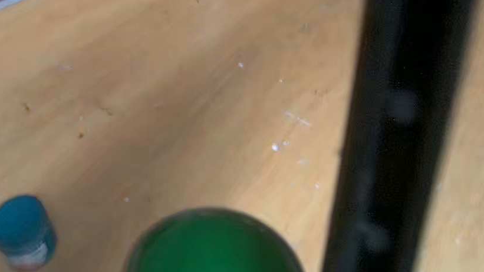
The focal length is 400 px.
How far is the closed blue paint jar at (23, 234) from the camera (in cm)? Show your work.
Actual size ~ 4.4 cm
Edges: (6, 201), (40, 267)
Apparent size = sqrt((40 - 6)**2 + (267 - 201)**2) = 74 px
Depth = focal length * actual size / apparent size = 400 * 4.4 / 74 = 23.8 cm
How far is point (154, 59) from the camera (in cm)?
41.3
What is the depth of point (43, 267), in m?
0.25
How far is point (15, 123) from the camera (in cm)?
34.5
